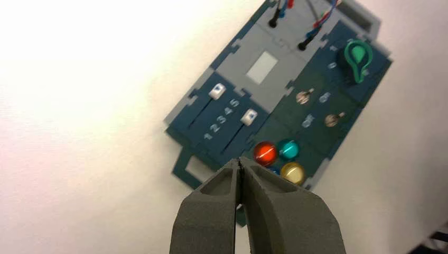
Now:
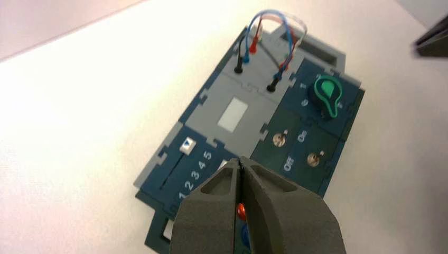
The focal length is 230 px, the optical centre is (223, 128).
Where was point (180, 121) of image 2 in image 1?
[211, 67]
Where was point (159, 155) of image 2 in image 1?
[189, 97]
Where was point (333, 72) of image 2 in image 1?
[365, 38]
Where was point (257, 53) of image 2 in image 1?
[294, 8]
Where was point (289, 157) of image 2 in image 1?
[309, 115]
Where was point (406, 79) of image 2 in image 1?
[433, 57]
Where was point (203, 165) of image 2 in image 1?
[229, 111]
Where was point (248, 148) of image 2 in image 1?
[272, 102]
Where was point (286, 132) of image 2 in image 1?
[311, 90]
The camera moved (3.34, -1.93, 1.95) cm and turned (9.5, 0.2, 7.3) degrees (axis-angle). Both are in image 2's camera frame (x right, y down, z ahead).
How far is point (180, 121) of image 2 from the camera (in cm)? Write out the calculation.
Match in image 1: (211, 67)
Lens distortion: small
With the camera's turn undone = (211, 67) rotated by (-9.5, -0.2, -7.3) degrees = (205, 108)
Disparity in x = 205 − 180 = 25 px
Pixels from centre = 205 − 223 = -18 px
Depth = (focal length × move right − pixels from centre × move ahead) ÷ disparity = (230 × 3.34 − (-18) × 1.95) ÷ 25 = (768.2 − (-35.1)) ÷ 25 = 803.3 ÷ 25 = 32.1 cm
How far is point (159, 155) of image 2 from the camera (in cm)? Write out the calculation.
Match in image 1: (189, 97)
Lens distortion: small
With the camera's turn undone = (189, 97) rotated by (-9.5, -0.2, -7.3) degrees = (187, 140)
Disparity in x = 187 − 159 = 28 px
Pixels from centre = 187 − 223 = -36 px
Depth = (focal length × move right − pixels from centre × move ahead) ÷ disparity = (230 × 3.34 − (-36) × 1.95) ÷ 28 = (768.2 − (-70.2)) ÷ 28 = 838.4 ÷ 28 = 29.9 cm
